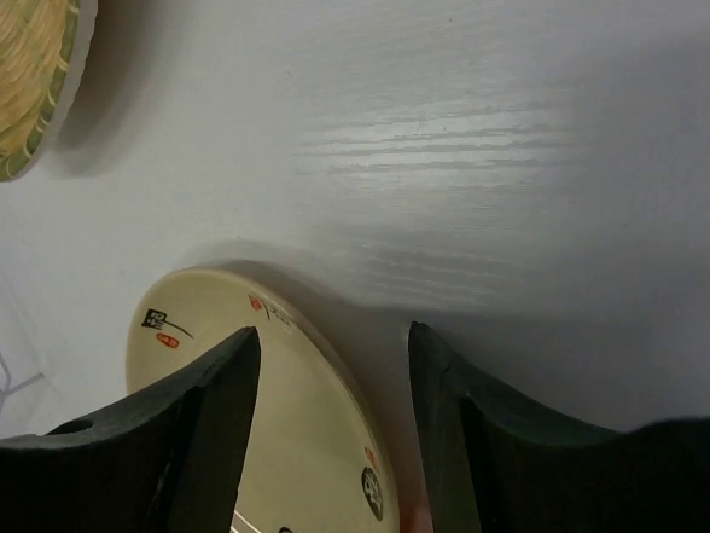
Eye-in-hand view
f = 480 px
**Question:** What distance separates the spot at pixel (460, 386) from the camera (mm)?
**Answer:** Maybe 94 millimetres.

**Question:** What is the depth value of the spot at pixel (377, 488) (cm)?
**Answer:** Approximately 16.5 centimetres.

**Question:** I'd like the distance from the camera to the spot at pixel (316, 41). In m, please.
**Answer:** Its depth is about 0.150 metres.

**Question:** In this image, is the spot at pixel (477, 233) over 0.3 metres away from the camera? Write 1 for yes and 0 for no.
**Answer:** 0

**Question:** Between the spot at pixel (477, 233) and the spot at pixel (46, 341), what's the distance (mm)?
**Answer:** The distance is about 312 millimetres.

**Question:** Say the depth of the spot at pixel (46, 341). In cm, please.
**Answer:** 32.0 centimetres.

